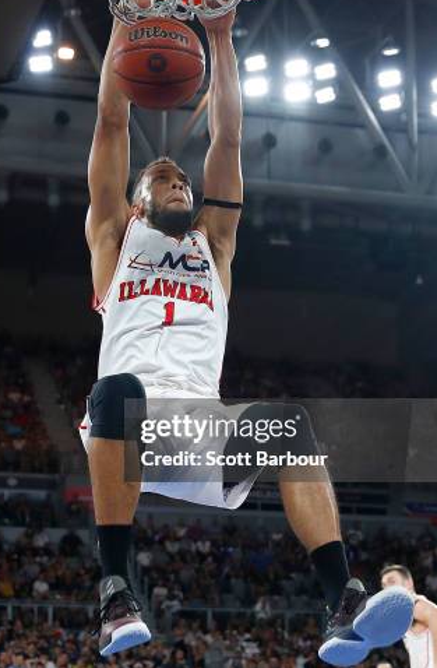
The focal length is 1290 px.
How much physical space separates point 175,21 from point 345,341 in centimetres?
2425

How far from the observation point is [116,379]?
546 centimetres

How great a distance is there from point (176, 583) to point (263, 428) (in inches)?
641

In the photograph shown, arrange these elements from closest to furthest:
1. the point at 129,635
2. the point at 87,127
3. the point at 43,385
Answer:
the point at 129,635
the point at 87,127
the point at 43,385

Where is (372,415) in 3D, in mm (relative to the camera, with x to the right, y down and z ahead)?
(1830, 973, 15507)

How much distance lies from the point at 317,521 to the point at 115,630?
98cm

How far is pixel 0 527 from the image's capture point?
856 inches

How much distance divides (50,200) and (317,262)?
30.4 ft

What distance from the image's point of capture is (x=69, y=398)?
25902mm

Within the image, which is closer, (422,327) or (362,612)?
(362,612)

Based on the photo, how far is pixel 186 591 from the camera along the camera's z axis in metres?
21.2

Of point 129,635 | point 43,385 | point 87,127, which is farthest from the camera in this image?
point 43,385

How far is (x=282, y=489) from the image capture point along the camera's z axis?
5.62 m

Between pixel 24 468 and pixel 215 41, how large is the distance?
1788cm

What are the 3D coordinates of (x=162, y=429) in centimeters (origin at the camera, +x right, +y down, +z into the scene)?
(-23, 40, 544)

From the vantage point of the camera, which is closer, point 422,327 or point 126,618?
point 126,618

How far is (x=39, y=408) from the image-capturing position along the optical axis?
25585 millimetres

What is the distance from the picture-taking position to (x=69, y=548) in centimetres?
2150

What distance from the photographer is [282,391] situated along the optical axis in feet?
90.1

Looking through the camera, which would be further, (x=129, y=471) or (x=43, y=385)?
(x=43, y=385)

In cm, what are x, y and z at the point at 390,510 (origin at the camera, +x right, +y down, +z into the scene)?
(336, 345, 2550)

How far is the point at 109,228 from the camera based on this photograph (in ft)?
19.5

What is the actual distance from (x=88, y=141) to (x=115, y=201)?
13.5 metres
